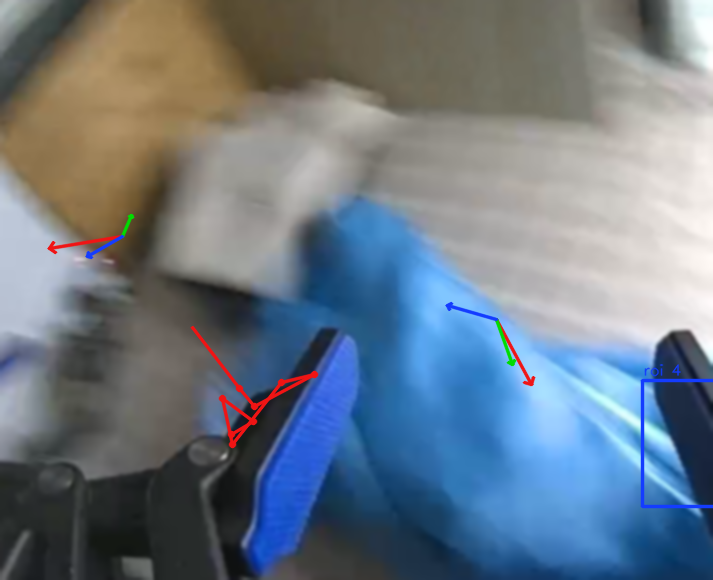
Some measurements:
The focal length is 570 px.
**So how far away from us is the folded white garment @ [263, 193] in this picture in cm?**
Approx. 60.1 centimetres.

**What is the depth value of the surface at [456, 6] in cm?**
Approx. 54.4 centimetres.

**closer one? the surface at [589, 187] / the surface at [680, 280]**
The surface at [680, 280].

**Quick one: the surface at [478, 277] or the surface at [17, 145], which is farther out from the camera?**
The surface at [17, 145].

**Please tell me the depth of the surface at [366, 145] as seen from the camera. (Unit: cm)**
Approx. 64.4 centimetres.

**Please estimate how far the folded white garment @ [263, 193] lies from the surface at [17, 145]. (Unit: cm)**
Approx. 38.6 centimetres.

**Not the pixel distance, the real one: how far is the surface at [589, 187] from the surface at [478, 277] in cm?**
Approx. 13.3 centimetres.

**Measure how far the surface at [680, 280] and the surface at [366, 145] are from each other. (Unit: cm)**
Approx. 38.3 centimetres.

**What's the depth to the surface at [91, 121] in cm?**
Approx. 71.9 centimetres.

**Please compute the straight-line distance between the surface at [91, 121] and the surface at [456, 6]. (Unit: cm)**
Approx. 52.4 centimetres.

